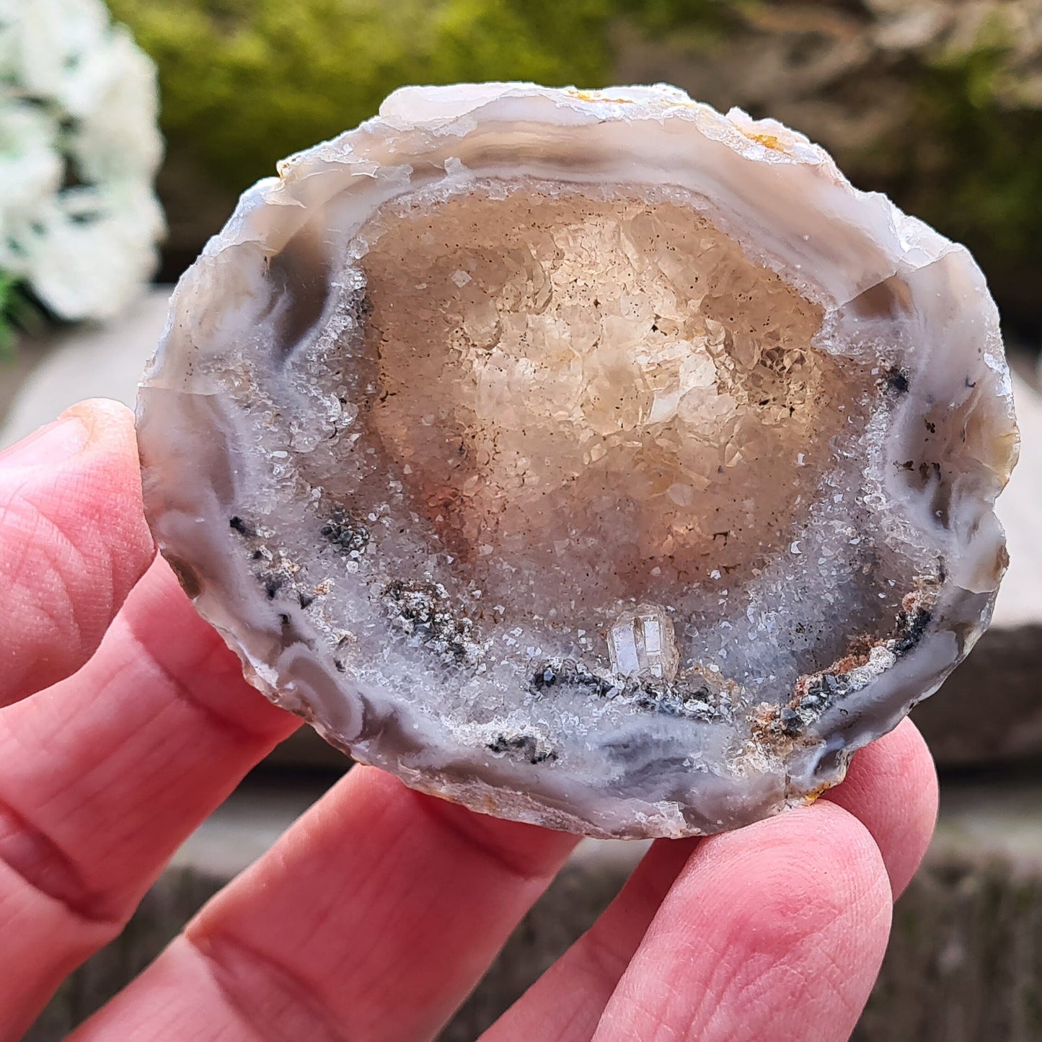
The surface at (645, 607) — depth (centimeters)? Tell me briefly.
The depth of the surface at (645, 607) is 12.4 centimeters.

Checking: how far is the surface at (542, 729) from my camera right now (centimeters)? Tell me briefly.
From the lens, the surface at (542, 729) is about 11.8 centimeters away.

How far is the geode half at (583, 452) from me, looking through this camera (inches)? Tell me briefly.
Looking through the camera, the geode half at (583, 452) is about 4.9 inches away.

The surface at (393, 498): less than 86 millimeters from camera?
nope

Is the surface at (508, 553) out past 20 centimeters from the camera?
nope

